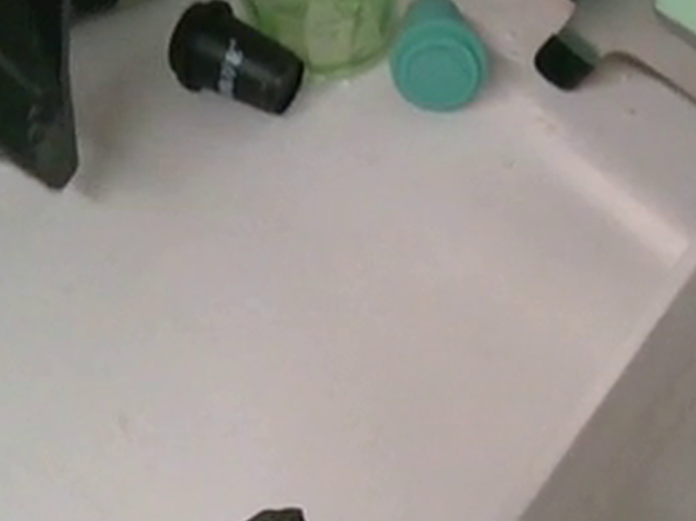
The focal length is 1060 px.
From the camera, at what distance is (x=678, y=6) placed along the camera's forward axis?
1.225ft

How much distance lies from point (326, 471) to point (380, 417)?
0.025m

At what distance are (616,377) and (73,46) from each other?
28.8 cm

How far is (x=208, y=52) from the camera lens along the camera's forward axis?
1.365 ft

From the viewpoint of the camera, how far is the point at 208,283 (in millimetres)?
375

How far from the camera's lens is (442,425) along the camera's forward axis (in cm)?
33.1

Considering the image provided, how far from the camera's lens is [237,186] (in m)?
0.404

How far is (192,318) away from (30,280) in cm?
5.8

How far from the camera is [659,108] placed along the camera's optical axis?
16.56 inches

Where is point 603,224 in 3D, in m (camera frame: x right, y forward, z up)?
(0.093, 0.383, 0.013)

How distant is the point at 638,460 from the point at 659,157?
145 mm

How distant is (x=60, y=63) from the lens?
344mm

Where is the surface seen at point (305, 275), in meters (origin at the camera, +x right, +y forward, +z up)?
(-0.014, 0.374, -0.006)

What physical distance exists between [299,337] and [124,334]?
5.7 cm

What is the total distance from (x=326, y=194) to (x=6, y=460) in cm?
14.4

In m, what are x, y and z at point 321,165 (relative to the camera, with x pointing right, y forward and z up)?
(-0.009, 0.409, 0.035)

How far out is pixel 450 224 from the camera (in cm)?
38.6

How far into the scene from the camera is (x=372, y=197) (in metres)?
0.397
